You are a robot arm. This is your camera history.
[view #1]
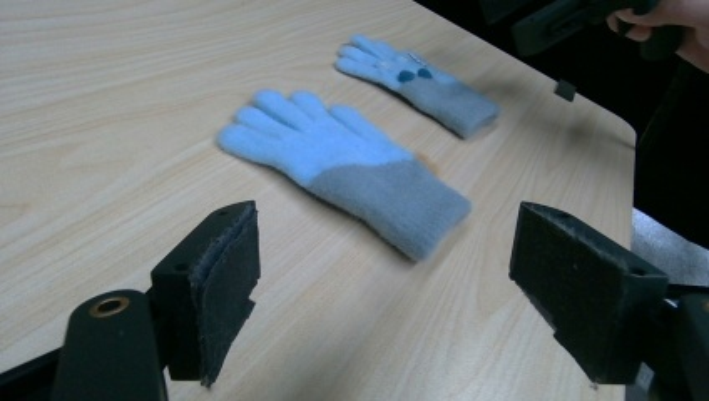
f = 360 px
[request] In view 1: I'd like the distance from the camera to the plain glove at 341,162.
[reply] About 0.189 m from the camera.
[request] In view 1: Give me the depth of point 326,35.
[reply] That's 0.316 m.
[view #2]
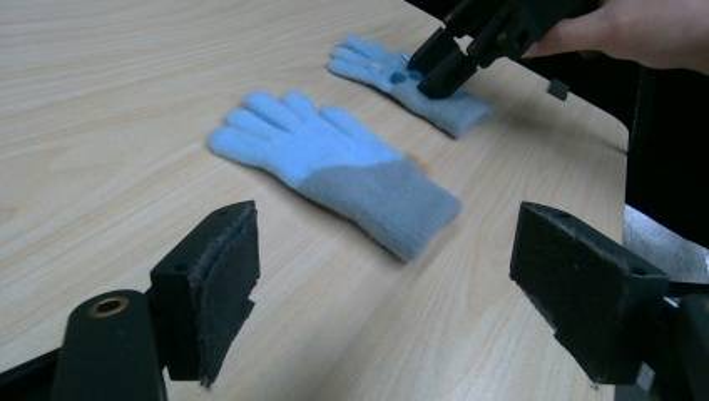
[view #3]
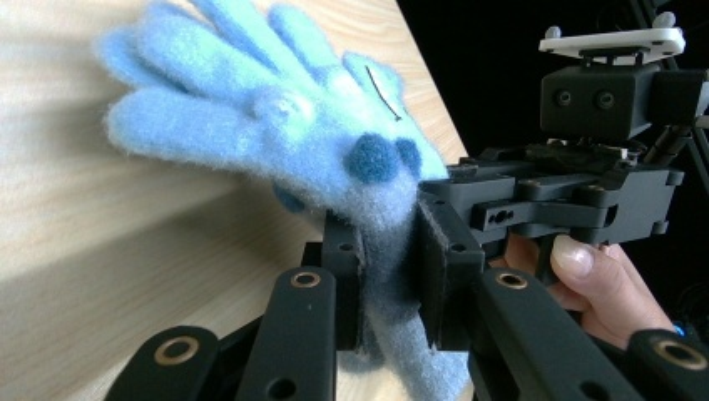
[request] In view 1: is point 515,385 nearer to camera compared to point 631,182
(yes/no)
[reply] yes
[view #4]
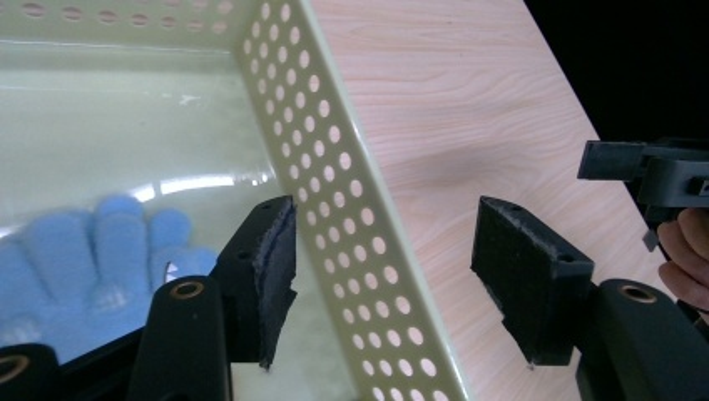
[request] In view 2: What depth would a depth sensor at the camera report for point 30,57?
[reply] 0.195 m.
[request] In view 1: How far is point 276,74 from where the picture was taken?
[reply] Approximately 0.250 m.
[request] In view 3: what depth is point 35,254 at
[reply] Depth: 0.080 m.
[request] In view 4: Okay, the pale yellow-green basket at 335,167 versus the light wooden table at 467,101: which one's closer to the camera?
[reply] The pale yellow-green basket is the nearer one.
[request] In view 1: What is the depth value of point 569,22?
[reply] Somewhere near 0.228 m.
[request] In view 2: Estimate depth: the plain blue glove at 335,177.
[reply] That's 0.179 m.
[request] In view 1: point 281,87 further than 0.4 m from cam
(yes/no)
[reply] no
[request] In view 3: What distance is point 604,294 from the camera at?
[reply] Somewhere near 0.155 m.
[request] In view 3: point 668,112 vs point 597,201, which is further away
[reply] Point 668,112 sits farther back.
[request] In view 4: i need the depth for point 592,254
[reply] Roughly 0.423 m.
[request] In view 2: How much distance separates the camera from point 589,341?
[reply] That's 0.073 m.
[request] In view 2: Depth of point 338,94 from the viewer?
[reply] Roughly 0.262 m.
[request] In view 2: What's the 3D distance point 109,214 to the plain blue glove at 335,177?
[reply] The distance is about 0.098 m.
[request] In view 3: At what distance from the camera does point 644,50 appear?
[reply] It's roughly 0.157 m from the lens.
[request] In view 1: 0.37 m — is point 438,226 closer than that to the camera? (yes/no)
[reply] yes
